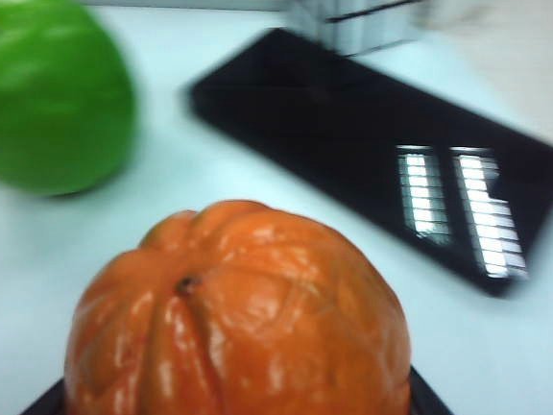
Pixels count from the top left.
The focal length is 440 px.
Operator: When you look at this photo, can you tell me which of the two, the spot at 244,272 or the spot at 109,33, is positioned farther away from the camera that took it?
Robot: spot at 109,33
Operator: Looking at this photo, what's the depth of the black phone at 385,156 in inches? Round it.
Robot: 7
Operator: Quick one: depth of the spot at 444,386 in inches? Round it.
Robot: 5
Operator: How far back from the lens is the spot at 462,64 in inches? Round it.
Robot: 9
Operator: The spot at 394,387 is how far from the camera in inches? Round it.
Robot: 3
